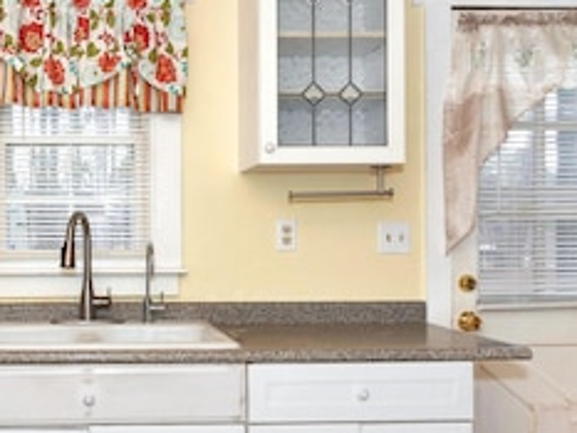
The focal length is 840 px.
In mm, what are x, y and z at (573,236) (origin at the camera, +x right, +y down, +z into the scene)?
(955, 73, 3182)

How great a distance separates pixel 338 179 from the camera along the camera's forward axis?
2.94 meters

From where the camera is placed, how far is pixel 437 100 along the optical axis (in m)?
3.05

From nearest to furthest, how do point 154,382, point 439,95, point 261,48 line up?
point 154,382
point 261,48
point 439,95

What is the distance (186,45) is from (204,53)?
0.23 ft

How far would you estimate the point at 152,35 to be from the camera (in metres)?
2.72

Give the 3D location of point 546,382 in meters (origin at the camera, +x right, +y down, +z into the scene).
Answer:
(0.87, 0.58, 3.15)

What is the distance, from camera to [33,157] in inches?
106

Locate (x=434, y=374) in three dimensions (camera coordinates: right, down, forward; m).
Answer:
(0.37, 0.42, 2.33)

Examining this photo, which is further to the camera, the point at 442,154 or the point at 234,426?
the point at 442,154

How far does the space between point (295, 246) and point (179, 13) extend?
0.87m

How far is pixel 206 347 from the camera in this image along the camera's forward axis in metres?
2.19

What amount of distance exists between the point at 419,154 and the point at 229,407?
1242mm

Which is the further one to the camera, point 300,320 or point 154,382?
point 300,320

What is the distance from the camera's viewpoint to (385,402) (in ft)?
7.52

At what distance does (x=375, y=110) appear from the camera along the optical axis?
2.71 metres

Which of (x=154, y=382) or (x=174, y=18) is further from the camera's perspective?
(x=174, y=18)

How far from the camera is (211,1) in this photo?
2836 millimetres

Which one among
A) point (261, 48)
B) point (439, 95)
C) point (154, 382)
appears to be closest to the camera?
point (154, 382)

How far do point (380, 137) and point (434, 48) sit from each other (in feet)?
1.77

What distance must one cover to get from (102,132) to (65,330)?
2.22 ft

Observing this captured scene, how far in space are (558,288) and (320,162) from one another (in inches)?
42.1

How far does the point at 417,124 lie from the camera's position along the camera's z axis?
304cm
